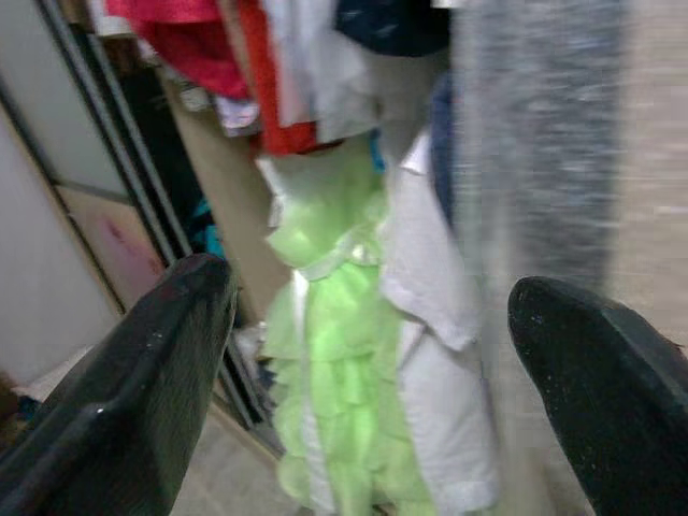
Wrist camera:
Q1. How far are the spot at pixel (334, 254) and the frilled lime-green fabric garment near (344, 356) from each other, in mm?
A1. approx 162 mm

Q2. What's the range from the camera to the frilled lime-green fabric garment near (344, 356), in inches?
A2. Roughly 27.1 in from the viewpoint.

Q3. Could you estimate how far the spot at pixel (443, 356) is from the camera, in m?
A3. 0.501 m or so.

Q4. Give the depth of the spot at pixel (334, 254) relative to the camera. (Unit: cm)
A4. Approximately 69.7 cm.

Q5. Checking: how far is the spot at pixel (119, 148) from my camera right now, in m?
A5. Roughly 0.803 m.

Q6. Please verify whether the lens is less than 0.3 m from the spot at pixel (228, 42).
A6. nope

